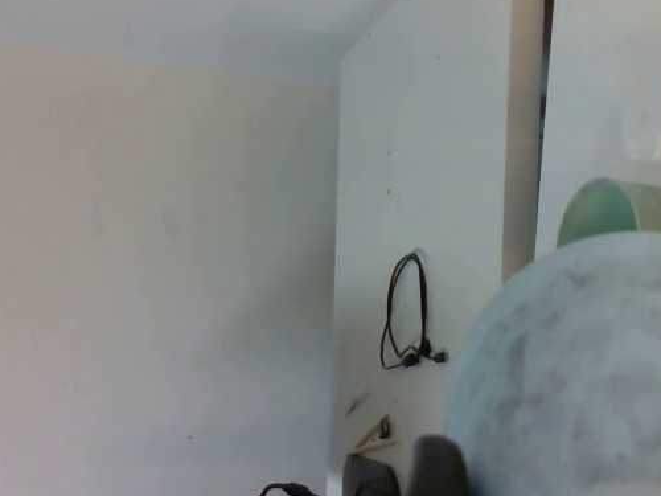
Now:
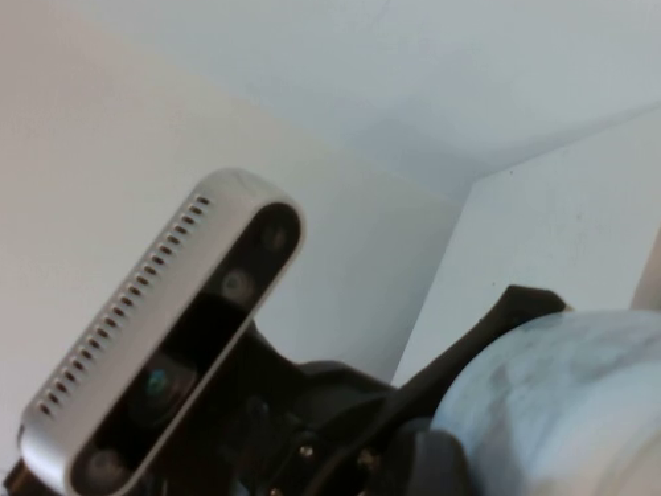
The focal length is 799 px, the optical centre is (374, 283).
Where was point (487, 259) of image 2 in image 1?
[376, 131]
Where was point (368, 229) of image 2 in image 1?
[260, 142]
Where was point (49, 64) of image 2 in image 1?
out of view
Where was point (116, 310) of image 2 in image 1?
moved
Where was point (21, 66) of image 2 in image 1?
out of view
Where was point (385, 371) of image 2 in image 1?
[329, 270]
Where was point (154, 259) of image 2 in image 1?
moved
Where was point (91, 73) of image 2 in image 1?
out of view
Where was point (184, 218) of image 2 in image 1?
moved
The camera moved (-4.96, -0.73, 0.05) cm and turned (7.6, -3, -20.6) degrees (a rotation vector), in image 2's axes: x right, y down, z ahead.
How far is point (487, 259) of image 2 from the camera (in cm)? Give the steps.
Same point in image 1: (376, 131)
Lens distortion: small
Without the rotation = (376, 131) rotated by (-7.6, 3, 20.6) degrees = (451, 254)
Shift in x = 451 - 487 = -36 px
Pixels from centre = 451 - 374 = 77 px
Depth = (focal length * move right - pixels from centre * move ahead) / shift = (799 * (-4.96) - 77 * 0.05) / (-36) = (-3963.04 - 3.85) / (-36) = -3966.89 / (-36) = 110.2 cm
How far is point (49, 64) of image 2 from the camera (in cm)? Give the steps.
Same point in image 1: out of view, so can't triangulate
Estimated depth ≈ 126.2 cm
